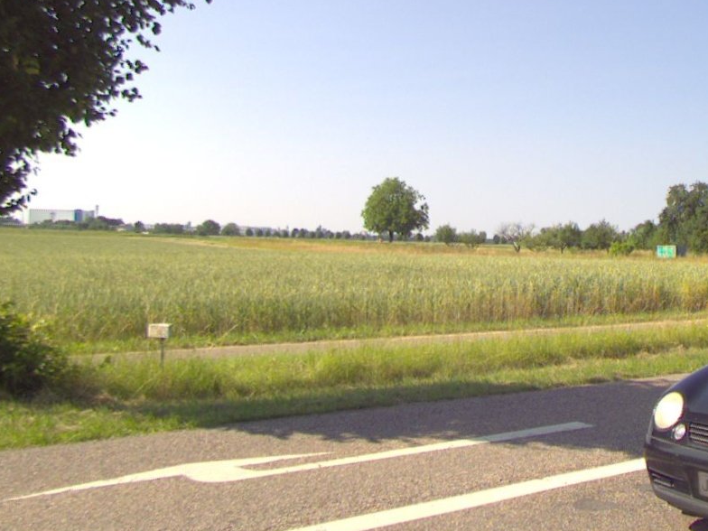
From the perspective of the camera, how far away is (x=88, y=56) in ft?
30.4

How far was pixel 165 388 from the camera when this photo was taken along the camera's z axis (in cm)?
1037

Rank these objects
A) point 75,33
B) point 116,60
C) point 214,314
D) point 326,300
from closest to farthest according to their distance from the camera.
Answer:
1. point 75,33
2. point 116,60
3. point 214,314
4. point 326,300

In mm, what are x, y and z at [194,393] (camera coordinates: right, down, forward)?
(-1774, 1409, 10584)

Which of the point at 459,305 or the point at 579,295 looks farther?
the point at 579,295

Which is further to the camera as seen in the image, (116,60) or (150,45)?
(116,60)

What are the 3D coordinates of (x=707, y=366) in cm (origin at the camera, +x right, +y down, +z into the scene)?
(212, 59, 514)

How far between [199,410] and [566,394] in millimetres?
3936

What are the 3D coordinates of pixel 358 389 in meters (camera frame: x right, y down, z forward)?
(0.07, 1.35, 10.19)

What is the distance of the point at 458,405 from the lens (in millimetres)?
9030

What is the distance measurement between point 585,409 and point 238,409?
341 cm

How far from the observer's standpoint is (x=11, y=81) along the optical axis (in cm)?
864

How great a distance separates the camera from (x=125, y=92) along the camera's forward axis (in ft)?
33.4

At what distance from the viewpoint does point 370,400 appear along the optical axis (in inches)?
367

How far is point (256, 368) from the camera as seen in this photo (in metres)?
11.2

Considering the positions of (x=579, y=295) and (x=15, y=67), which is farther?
(x=579, y=295)

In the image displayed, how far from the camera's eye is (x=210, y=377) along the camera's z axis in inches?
423

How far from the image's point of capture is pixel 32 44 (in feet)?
30.5

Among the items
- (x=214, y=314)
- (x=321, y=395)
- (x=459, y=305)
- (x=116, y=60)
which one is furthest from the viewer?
(x=459, y=305)

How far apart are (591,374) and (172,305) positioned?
823 centimetres

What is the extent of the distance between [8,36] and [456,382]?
589 centimetres

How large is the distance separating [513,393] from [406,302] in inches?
360

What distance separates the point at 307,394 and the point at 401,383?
182 cm
